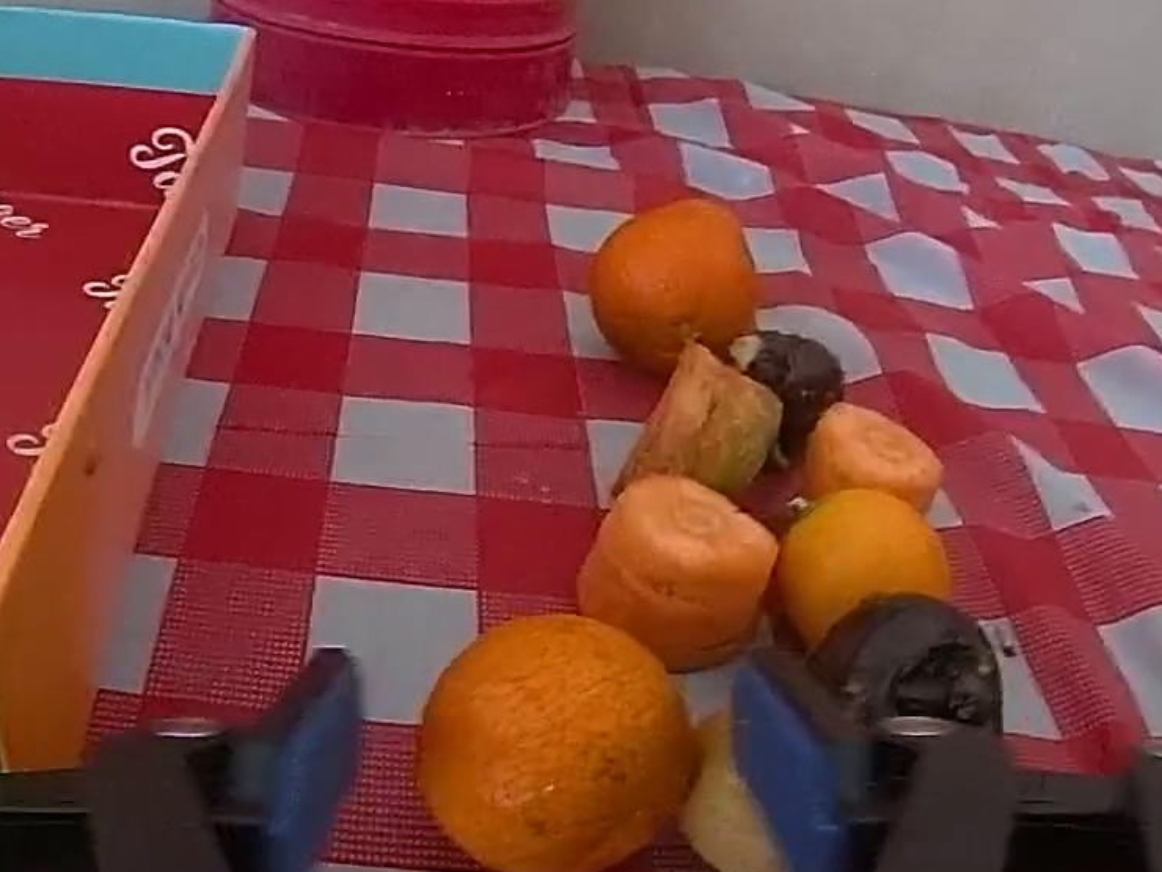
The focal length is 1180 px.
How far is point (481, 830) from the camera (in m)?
0.15
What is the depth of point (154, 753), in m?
0.10
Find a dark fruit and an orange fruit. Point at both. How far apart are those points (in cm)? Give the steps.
Dark fruit: at (905, 659), depth: about 17.4 cm
Orange fruit: at (555, 759), depth: about 14.8 cm
Difference in the image plane: about 5.5 cm
Depth difference = 17.4 - 14.8 = 2.6 cm
Total distance = sqrt(difference in the image plane^2 + depth difference^2) = sqrt(5.5^2 + 2.6^2) = 6.1 cm
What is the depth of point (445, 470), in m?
0.25
